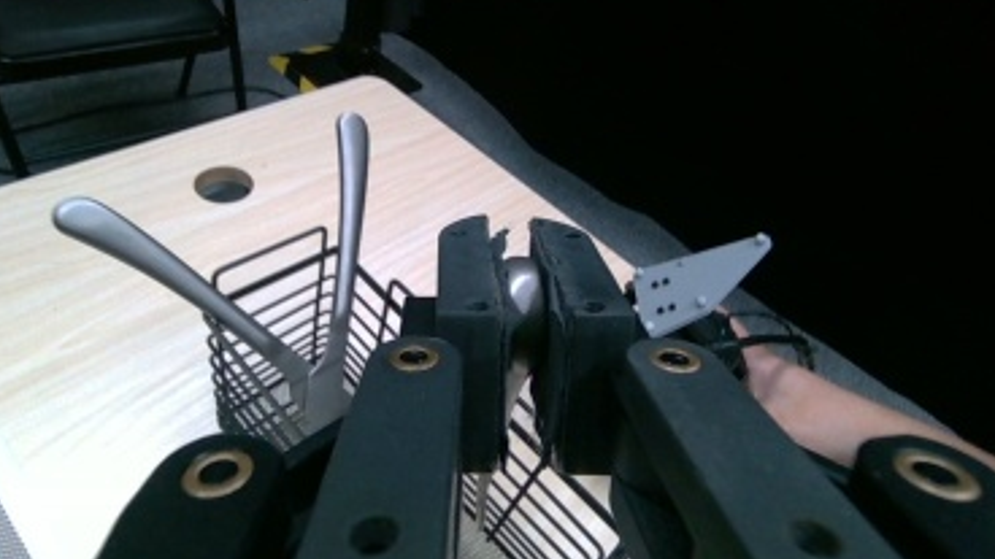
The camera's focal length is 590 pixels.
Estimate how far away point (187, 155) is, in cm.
52.9
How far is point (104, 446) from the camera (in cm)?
34.3
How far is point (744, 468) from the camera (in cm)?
5.3
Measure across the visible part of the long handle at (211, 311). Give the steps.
Actual size ≈ 13.2 cm
Opposite edges: (63, 202), (305, 380)
Size in the image = sqrt((305 - 63)^2 + (380 - 202)^2) = 300 px
